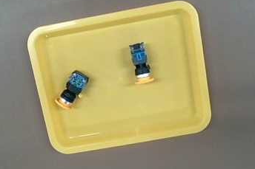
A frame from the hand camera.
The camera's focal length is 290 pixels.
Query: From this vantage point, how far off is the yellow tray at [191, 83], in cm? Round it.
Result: 59 centimeters from the camera.
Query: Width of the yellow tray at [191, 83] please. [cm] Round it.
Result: The yellow tray at [191, 83]: about 33 centimeters.
